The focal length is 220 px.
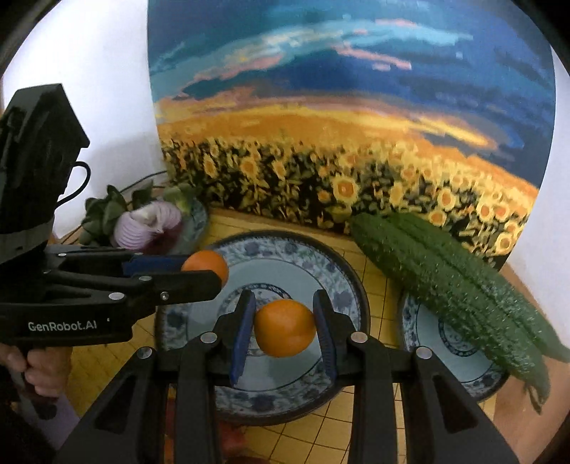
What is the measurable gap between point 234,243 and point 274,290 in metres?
0.067

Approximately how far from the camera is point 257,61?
0.158 metres

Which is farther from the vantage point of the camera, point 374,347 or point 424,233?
point 424,233

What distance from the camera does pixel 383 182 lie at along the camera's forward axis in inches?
7.41

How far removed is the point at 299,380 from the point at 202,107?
0.288 meters

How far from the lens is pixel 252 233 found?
0.226 metres

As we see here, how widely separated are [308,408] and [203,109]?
11.84 inches

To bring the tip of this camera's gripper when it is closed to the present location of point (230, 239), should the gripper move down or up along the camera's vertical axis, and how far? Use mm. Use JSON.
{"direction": "up", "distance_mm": 36}

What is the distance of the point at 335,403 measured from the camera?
0.120 metres

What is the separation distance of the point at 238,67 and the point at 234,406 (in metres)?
0.291

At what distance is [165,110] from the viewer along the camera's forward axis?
233 mm

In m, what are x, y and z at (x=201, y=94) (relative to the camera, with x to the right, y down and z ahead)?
(-0.099, -0.169, 0.201)

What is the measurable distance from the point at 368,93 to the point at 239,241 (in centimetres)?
18.8

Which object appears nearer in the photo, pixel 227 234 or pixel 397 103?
pixel 397 103

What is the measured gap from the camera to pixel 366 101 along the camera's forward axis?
0.490 ft

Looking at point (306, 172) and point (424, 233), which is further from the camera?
point (306, 172)

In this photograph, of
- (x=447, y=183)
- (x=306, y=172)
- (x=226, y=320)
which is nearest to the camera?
(x=226, y=320)

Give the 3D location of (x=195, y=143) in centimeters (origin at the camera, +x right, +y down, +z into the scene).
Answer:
(-11.8, -12.5, 25.0)

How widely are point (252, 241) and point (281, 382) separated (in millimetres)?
140

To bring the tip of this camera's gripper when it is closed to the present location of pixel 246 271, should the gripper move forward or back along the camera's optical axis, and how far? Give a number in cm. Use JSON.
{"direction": "forward", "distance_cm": 7.7}

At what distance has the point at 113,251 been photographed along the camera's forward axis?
123 millimetres

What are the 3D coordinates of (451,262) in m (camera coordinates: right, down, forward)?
(0.130, 0.018, 0.135)

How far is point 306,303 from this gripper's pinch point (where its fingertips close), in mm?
54

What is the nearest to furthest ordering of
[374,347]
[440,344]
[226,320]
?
1. [374,347]
2. [226,320]
3. [440,344]

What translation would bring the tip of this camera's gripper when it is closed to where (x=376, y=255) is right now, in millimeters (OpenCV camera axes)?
(71, -24, 33)

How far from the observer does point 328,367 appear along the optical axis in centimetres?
7.5

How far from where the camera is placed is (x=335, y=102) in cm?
16.2
